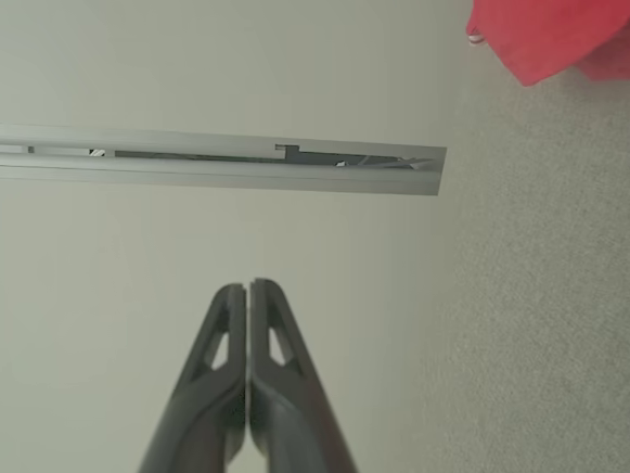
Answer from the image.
What's the z-distance of the spot at pixel (101, 240) from the camera, in millimeters? Leave out the unit.
Answer:
719
What's the z-distance of the spot at pixel (20, 284) from the camera, in millimeters? Leave out the unit.
Answer:
752
What's the z-distance of the spot at pixel (251, 52) from the camera, in millimeters? Leave out the unit.
Answer:
656
What's the z-distance of the spot at pixel (177, 82) from the camera, in millimeters? Leave out the unit.
Answer:
656
What's the z-distance of the spot at pixel (369, 182) from the camera, in millimeters? Leave out the unit.
Answer:
727
What's the z-distance of the spot at pixel (124, 14) from the camera, in millimeters? Leave out the unit.
Answer:
630
